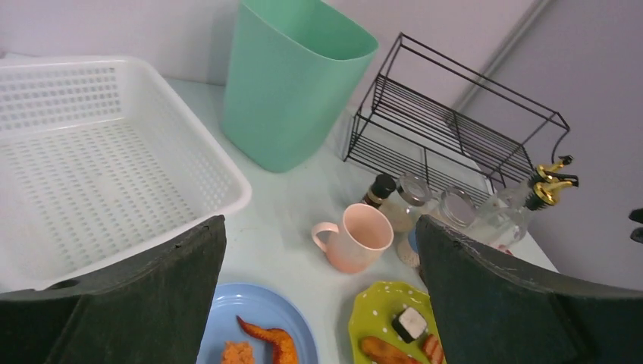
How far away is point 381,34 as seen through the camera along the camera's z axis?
2.595ft

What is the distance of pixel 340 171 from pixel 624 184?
0.622 m

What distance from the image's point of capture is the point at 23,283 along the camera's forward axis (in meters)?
0.286

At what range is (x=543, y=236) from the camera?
2.786ft

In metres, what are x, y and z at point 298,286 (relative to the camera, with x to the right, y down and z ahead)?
(-0.039, 0.157, 0.494)

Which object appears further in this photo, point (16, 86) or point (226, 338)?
point (16, 86)

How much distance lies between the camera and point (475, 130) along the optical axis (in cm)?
103.2

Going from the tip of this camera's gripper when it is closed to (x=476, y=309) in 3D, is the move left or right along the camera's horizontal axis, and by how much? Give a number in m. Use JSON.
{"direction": "right", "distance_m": 0.045}

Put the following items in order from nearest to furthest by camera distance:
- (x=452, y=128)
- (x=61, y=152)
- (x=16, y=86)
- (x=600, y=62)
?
(x=16, y=86) < (x=61, y=152) < (x=600, y=62) < (x=452, y=128)

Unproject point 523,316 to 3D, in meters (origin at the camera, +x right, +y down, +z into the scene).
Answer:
(0.043, 0.029, 0.070)

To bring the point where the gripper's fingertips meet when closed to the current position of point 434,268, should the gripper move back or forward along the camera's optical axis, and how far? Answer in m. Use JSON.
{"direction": "back", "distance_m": 0.023}

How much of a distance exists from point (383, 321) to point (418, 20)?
2.259 ft

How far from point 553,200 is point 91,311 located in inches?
19.95

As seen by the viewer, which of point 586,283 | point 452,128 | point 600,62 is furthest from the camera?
point 452,128

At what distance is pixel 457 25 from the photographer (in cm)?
83.9

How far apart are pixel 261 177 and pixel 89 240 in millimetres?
282

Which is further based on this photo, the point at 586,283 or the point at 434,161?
the point at 434,161

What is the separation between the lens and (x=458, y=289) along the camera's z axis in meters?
0.104

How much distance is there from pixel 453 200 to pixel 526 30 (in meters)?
0.668

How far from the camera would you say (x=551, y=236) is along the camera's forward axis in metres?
0.832

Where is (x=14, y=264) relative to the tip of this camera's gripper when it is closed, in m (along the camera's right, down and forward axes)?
(-0.284, 0.057, 0.150)

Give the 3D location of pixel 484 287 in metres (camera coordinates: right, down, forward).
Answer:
(0.043, 0.028, 0.086)

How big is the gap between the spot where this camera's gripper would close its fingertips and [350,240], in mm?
342

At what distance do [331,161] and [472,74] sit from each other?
1.929 feet

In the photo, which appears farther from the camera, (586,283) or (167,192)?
(167,192)

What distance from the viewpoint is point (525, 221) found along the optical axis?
0.469 meters

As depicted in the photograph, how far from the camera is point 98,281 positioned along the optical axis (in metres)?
0.076
